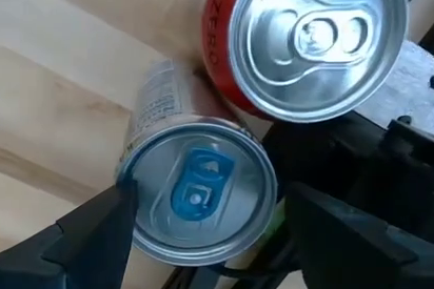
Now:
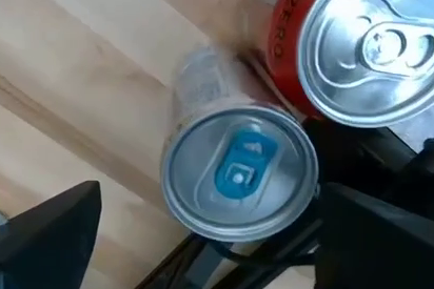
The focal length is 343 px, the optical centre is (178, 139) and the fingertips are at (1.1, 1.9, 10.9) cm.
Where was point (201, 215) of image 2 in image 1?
[165, 245]
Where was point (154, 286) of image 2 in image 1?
out of view
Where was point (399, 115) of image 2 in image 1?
[349, 102]
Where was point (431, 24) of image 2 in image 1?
[357, 6]
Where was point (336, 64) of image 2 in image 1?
[272, 62]
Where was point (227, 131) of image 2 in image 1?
[180, 151]
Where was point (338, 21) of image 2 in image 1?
[264, 19]
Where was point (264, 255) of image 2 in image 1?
[261, 265]
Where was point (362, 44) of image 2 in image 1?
[294, 38]
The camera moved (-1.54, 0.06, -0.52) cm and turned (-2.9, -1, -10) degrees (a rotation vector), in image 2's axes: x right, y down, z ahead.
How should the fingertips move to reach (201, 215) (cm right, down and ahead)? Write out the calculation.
Same point in image 1: (165, 245)
Lens distortion: small
With the camera's turn undone = (165, 245) rotated by (2.9, 1, 10) degrees = (155, 223)
Shift in x = 155 - 201 = -46 px
Pixels from centre = 155 - 178 = -23 px
Depth = (focal length * move right - pixels from centre * move ahead) / shift = (343 * (-1.54) - (-23) * (-0.52)) / (-46) = (-528.22 - 11.96) / (-46) = -540.18 / (-46) = 11.7 cm
Right of the camera = (x - centre x) * depth / focal length = (201 - 178) * 11.7 / 343 = 0.8 cm
Down from the camera = (y - centre y) * depth / focal length = (215 - 139) * 11.7 / 343 = 2.6 cm
From the fingertips = (right, down, depth) - fingertips = (0.8, 2.6, 11.7) - (1.1, 1.9, 10.9) = (-0.3, 0.7, 0.8) cm
Between the fingers? maybe
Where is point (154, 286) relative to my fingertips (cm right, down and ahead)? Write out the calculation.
Same point in image 1: out of view, so can't triangulate
Depth by eye: about 29.7 cm
Right of the camera: about -2.2 cm
Down from the camera: about 12.9 cm
From the fingertips = (right, down, depth) - fingertips = (-2.2, 12.9, 29.7) - (1.1, 1.9, 10.9) = (-3.3, 11.0, 18.8) cm
Between the fingers? no
